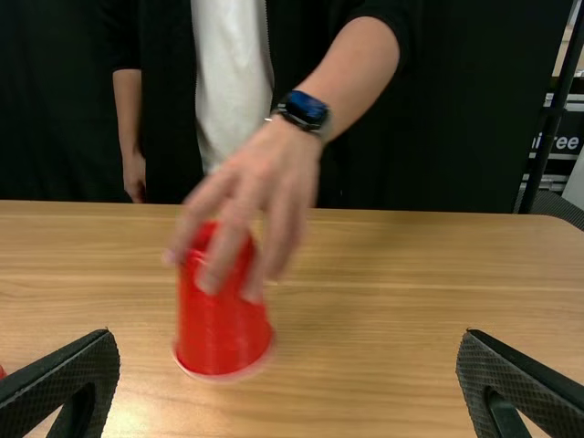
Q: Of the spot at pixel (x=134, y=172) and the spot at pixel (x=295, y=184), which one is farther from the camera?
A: The spot at pixel (x=134, y=172).
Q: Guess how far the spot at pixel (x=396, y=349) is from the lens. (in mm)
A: 338 mm.
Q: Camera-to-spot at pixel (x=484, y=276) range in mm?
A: 449 mm.
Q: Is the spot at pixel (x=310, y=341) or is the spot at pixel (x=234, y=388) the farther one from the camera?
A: The spot at pixel (x=310, y=341).
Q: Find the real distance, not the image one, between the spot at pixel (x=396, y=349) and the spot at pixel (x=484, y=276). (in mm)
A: 193 mm.
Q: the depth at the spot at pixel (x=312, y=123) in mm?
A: 313 mm.
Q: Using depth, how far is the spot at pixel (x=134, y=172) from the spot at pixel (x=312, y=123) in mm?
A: 492 mm.
